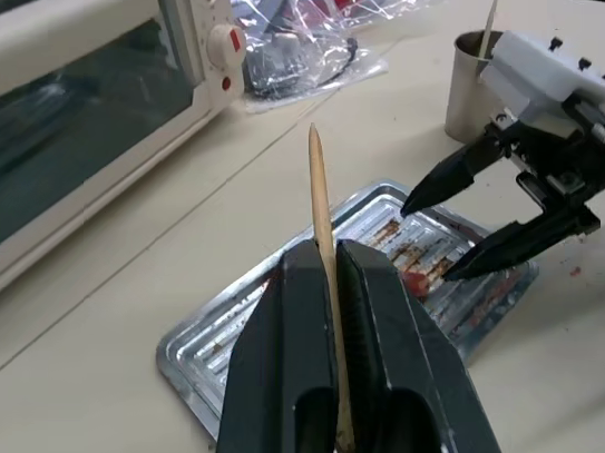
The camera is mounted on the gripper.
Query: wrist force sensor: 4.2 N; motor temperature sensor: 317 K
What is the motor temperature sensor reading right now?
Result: 317 K
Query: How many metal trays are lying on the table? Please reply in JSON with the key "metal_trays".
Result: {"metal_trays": 1}
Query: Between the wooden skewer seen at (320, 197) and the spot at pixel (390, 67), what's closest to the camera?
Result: Weighing the wooden skewer seen at (320, 197) against the spot at pixel (390, 67) for camera distance, the nearer is the wooden skewer seen at (320, 197).
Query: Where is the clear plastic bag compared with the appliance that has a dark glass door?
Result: The clear plastic bag is on the table next to the appliance.
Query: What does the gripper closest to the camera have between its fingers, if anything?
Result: It is holding a pointed wooden stick.
